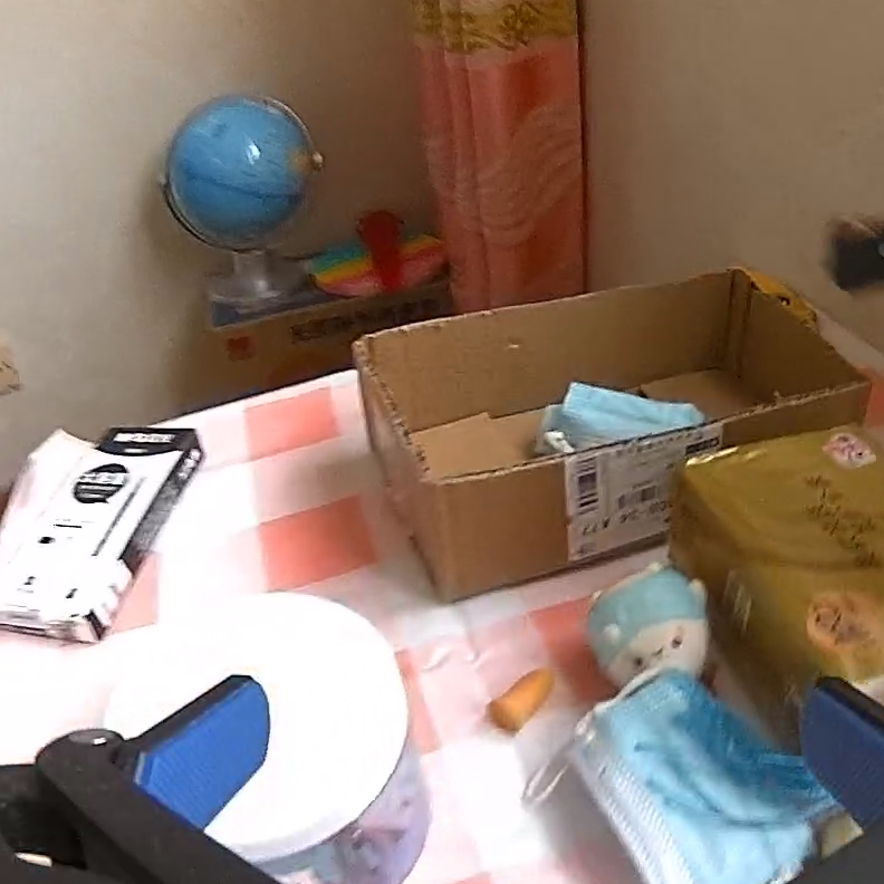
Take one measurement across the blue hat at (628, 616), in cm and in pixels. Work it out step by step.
Real size ~ 4.6 cm
Endpoints: (587, 638), (695, 582)
Size in pixels = sqrt((695 - 587)**2 + (638 - 582)**2) = 122 px
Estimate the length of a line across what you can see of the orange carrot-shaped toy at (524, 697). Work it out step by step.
Real size ~ 3.0 cm
Endpoints: (495, 723), (552, 673)
Size in pixels = sqrt((552 - 495)**2 + (723 - 673)**2) = 76 px
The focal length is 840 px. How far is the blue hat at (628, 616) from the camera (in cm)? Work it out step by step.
Depth = focal length * real size / size in pixels = 840 * 4.6 / 122 = 31.7 cm
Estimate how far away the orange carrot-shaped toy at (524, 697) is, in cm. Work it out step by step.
Depth = focal length * real size / size in pixels = 840 * 3.0 / 76 = 33.2 cm
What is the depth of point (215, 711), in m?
0.12
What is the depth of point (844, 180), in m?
0.53
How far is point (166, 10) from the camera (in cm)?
96.1
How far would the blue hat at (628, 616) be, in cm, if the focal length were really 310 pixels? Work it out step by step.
Depth = focal length * real size / size in pixels = 310 * 4.6 / 122 = 11.7 cm
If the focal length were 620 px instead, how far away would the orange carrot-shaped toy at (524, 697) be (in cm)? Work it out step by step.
Depth = focal length * real size / size in pixels = 620 * 3.0 / 76 = 24.5 cm
